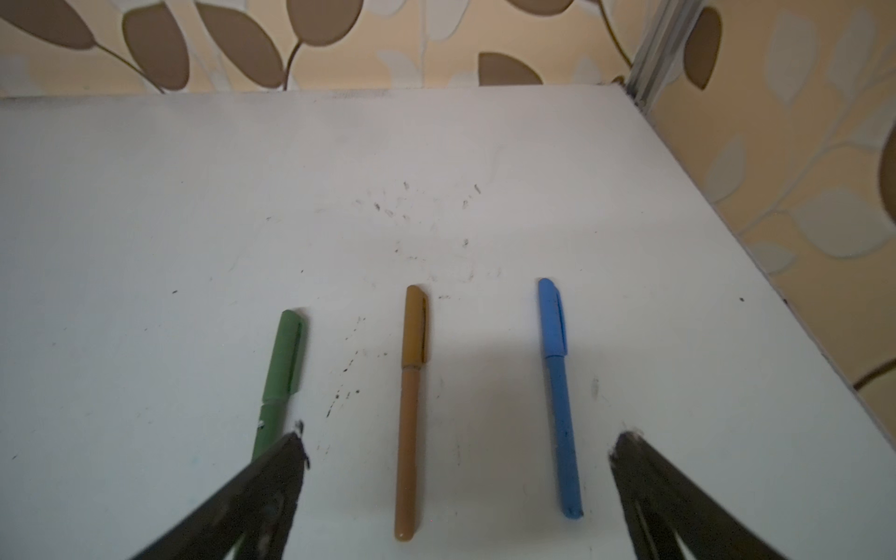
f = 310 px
What's the camera depth reading for the blue pen at pixel (558, 393)?
(A) 70 centimeters
(B) 37 centimeters
(C) 19 centimeters
-> (C) 19 centimeters
Where is the blue pen at pixel (558, 393) left-right relative to the gripper fingers, and how far?
(A) left by 6 centimeters
(B) right by 6 centimeters
-> (B) right by 6 centimeters
Please say distance from gripper finger tip until the matching cap at pixel (416, 325).
(A) 23 centimeters
(B) 42 centimeters
(C) 75 centimeters
(D) 13 centimeters
-> (D) 13 centimeters
